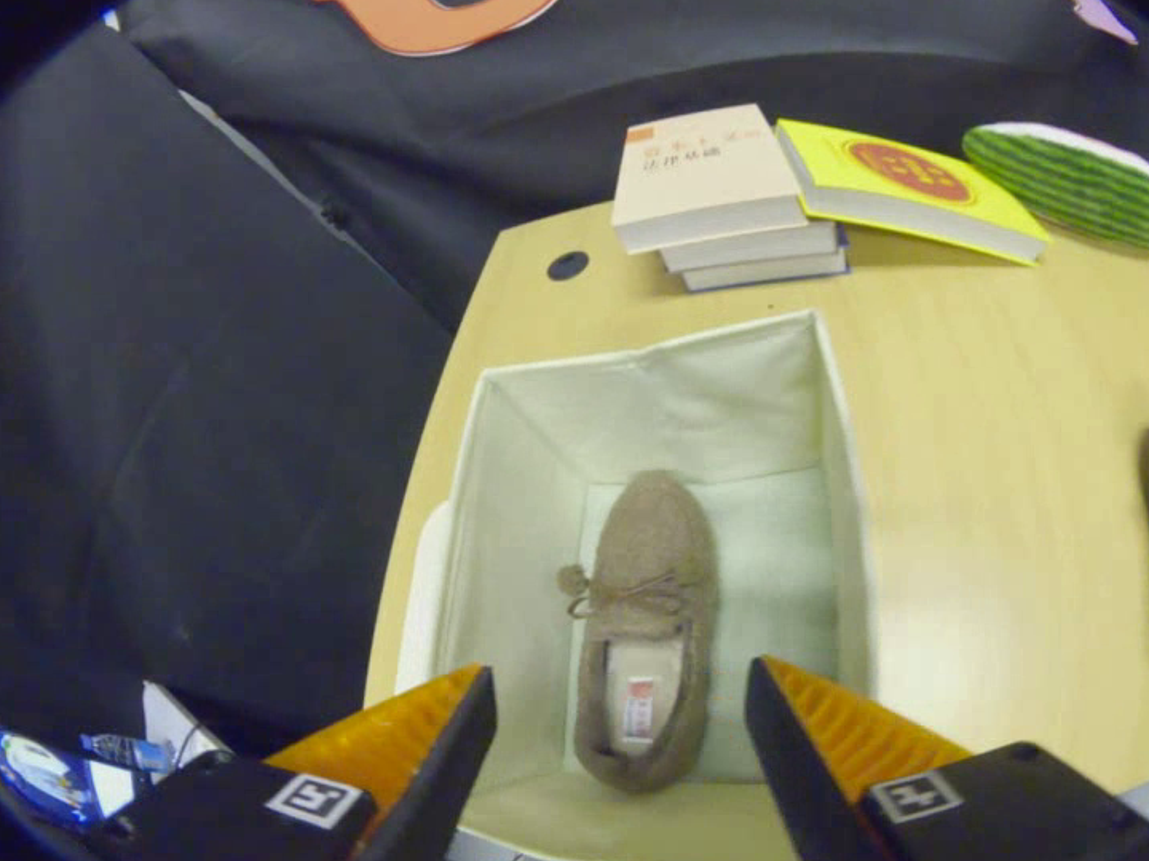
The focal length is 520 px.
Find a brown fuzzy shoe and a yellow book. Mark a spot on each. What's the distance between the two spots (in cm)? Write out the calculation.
Brown fuzzy shoe: at (647, 595), depth ≈ 33.5 cm
Yellow book: at (889, 184), depth ≈ 35.3 cm
Gap across the image ≈ 45.4 cm
Depth gap = 35.3 - 33.5 = 1.8 cm
Straight-line distance = √(gap across the image² + depth gap²) = √(45.4² + 1.8²) = 45.4 cm
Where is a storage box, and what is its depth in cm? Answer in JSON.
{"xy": [710, 407], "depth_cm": 29.1}
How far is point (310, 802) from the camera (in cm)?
6.1
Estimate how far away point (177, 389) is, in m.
0.558
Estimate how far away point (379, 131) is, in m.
0.556
